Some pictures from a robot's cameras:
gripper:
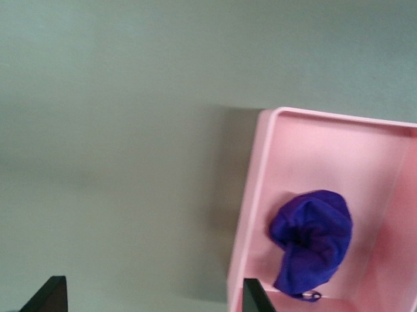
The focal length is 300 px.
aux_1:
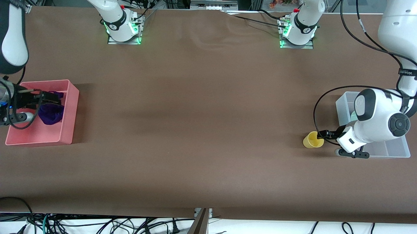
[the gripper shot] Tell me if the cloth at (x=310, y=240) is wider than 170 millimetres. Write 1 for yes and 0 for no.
0

